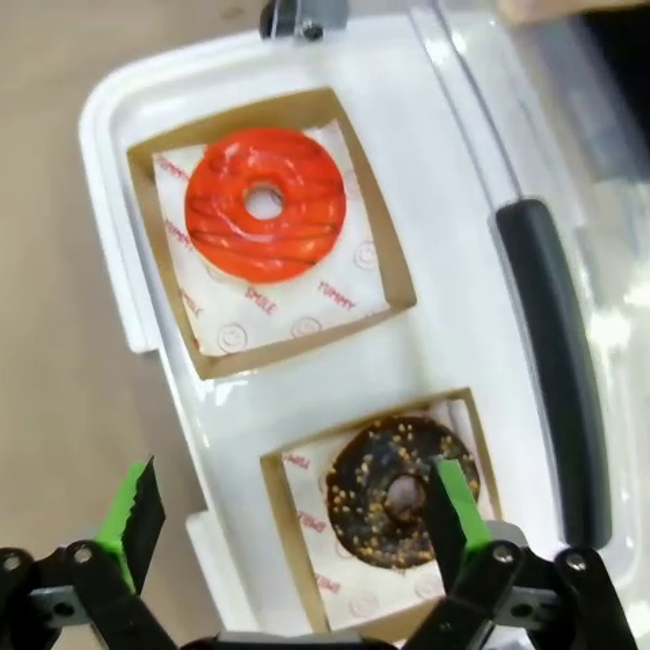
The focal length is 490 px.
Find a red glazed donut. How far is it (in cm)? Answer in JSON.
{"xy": [262, 251], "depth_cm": 26.1}
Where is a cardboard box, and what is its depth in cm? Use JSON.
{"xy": [306, 109], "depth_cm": 27.4}
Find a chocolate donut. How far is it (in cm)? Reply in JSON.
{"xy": [379, 474], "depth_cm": 26.1}
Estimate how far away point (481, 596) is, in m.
0.07
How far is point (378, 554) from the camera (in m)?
0.26
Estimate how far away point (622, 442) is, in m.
0.30
